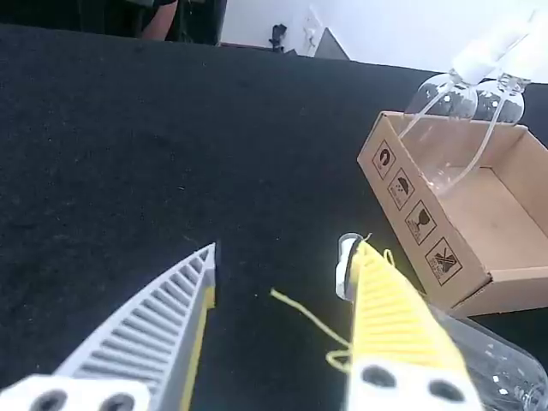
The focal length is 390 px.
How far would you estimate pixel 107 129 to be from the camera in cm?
31.8

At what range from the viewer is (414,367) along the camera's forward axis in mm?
78

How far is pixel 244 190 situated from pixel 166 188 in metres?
0.06

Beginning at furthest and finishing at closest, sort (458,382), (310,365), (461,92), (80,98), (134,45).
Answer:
(134,45) > (80,98) > (461,92) > (310,365) > (458,382)

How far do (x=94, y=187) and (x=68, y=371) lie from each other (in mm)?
215

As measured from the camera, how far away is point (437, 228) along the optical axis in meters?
0.25

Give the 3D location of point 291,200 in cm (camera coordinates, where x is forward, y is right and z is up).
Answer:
(30.8, 2.3, -0.1)

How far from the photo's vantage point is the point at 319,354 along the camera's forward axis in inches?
8.86

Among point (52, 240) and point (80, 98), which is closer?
point (52, 240)

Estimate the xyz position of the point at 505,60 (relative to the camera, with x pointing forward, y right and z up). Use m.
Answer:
(0.268, 0.167, 0.096)

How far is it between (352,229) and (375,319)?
208 millimetres

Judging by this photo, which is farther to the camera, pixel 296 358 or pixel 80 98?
pixel 80 98

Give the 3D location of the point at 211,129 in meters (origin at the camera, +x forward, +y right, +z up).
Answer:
(0.348, -0.045, 0.063)

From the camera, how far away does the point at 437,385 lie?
0.249ft

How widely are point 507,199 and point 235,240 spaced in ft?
0.85

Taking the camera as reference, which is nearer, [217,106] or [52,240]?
[52,240]

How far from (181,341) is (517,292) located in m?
0.23

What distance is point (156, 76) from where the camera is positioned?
0.39 m

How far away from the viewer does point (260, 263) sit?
26.0cm

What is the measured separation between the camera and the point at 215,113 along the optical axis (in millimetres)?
366

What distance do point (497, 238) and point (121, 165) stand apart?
305mm

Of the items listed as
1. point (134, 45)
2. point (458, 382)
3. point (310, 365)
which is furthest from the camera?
point (134, 45)

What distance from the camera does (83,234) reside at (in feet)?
0.81
